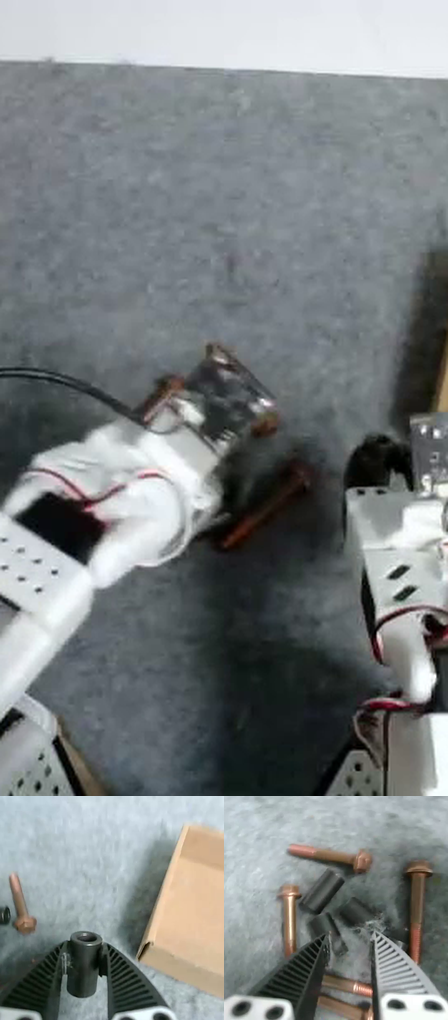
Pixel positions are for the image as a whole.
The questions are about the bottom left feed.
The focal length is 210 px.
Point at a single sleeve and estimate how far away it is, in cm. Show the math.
Pixel: (82, 971)
Edges: (77, 997), (87, 931)
Apparent size = sqrt((87 - 77)^2 + (997 - 931)^2) = 67 px
Physical size: about 3.9 cm
Depth = focal length * physical size / apparent size = 210 * 3.9 / 67 = 12.2 cm
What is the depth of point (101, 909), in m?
0.211
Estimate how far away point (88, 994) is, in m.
0.127
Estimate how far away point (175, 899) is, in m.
0.220
